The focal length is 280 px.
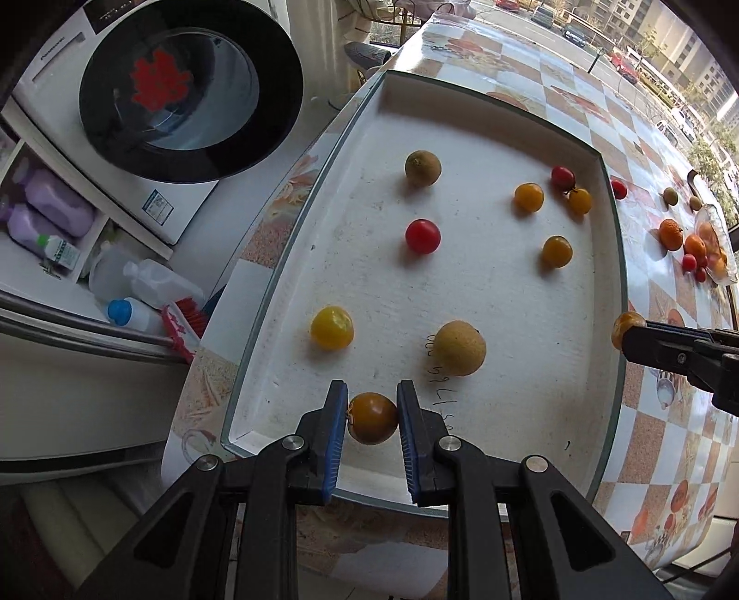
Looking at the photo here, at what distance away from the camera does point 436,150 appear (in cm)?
19.1

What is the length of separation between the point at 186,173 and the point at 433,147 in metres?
0.64

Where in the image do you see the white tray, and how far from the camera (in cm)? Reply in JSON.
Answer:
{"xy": [346, 254], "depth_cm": 16.8}

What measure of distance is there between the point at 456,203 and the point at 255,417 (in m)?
0.19

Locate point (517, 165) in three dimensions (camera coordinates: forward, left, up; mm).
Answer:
(191, -120, 125)

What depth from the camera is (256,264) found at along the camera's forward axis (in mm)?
172

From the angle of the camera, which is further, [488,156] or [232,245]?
[232,245]

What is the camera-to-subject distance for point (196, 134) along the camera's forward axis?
496 mm

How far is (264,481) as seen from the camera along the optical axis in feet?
0.20

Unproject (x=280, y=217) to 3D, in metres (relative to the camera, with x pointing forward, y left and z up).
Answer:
(0.180, 0.063, 0.067)

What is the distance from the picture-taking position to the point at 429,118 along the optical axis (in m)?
0.20

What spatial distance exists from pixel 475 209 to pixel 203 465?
0.20 metres

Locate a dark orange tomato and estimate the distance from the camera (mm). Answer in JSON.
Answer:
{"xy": [373, 417], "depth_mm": 114}

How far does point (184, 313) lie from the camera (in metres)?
0.57

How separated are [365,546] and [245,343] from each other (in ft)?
0.47

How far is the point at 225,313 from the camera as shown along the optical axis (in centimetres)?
16.4

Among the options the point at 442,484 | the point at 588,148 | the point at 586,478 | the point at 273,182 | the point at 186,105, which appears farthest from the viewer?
the point at 273,182

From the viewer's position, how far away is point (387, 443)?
0.14m

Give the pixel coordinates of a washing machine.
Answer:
(184, 92)

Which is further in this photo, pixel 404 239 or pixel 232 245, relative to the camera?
pixel 232 245
